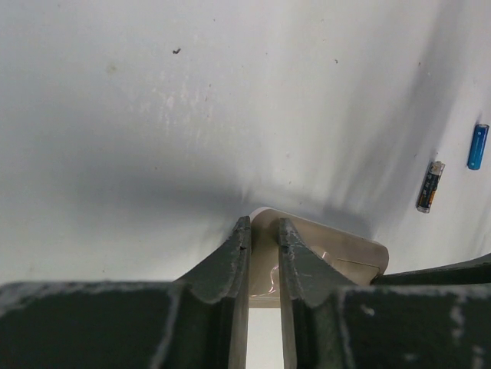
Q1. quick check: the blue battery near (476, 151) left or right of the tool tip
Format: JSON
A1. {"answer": "right"}

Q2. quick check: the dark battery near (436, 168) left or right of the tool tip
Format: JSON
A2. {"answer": "right"}

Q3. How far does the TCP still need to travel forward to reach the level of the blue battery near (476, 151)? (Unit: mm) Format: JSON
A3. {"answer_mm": 136}

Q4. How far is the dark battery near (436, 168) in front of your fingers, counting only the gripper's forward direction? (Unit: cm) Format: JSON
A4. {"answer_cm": 9.6}

